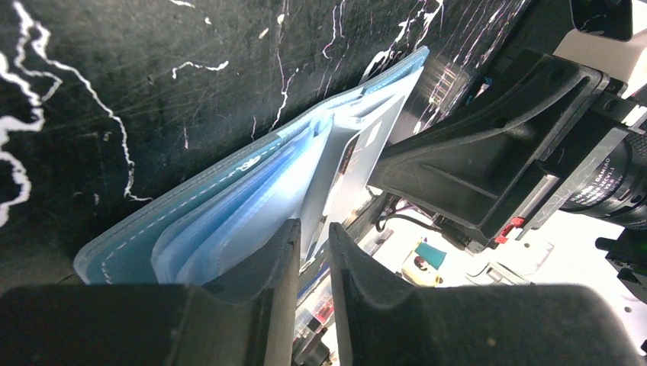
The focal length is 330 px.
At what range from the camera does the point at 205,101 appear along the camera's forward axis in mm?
71

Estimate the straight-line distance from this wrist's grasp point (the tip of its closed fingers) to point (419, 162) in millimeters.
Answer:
83

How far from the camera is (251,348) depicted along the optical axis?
2.27 inches

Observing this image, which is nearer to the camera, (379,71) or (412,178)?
(379,71)

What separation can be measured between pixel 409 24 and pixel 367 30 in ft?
0.12

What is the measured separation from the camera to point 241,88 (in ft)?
0.26

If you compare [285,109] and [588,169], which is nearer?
[285,109]

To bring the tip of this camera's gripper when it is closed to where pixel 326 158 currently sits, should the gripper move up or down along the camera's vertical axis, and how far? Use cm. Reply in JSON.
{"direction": "up", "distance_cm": 2.8}

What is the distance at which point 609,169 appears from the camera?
180mm

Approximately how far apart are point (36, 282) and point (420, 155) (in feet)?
0.58

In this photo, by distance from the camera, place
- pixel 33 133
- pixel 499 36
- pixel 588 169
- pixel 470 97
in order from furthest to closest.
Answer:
pixel 470 97 → pixel 499 36 → pixel 588 169 → pixel 33 133

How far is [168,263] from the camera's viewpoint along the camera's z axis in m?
0.08

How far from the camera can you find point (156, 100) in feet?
0.20

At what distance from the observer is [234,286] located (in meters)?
0.07

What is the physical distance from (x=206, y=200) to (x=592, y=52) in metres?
0.22

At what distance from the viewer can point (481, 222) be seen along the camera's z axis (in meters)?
0.20

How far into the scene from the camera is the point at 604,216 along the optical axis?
207 millimetres

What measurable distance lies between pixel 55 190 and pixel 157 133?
0.02 meters

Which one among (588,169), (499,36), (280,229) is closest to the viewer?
(280,229)

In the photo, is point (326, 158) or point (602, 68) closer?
point (326, 158)

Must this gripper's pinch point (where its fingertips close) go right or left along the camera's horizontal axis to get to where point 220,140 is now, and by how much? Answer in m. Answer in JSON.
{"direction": "left", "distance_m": 0.022}

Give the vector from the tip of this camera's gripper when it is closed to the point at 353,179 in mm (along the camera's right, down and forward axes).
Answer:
(20, -21, 14)

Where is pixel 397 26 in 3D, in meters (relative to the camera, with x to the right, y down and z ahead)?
(0.031, -0.061, 0.126)

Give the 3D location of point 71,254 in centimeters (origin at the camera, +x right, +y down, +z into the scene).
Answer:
(-5.1, 1.4, 6.7)

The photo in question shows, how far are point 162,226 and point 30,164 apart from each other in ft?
0.10

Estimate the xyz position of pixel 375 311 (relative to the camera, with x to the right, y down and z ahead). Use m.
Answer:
(0.008, 0.017, 0.044)
